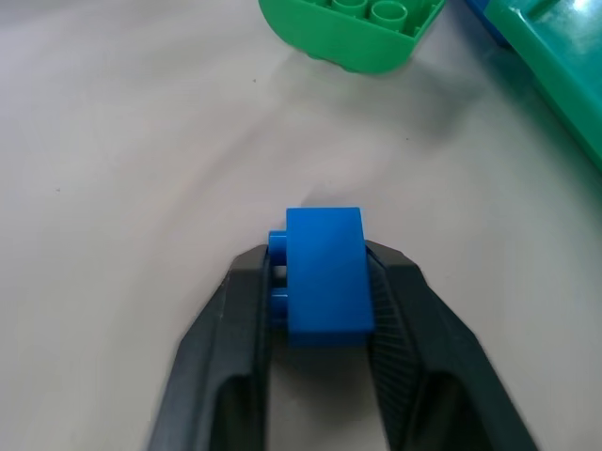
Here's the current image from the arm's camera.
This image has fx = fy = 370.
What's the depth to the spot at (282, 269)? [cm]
9.4cm.
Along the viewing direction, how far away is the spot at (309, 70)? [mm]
143mm.
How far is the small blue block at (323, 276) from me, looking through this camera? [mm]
82mm.
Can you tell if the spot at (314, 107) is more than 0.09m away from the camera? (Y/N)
Y.
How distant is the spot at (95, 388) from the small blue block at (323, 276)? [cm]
5.9cm.
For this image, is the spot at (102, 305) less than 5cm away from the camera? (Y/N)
N.
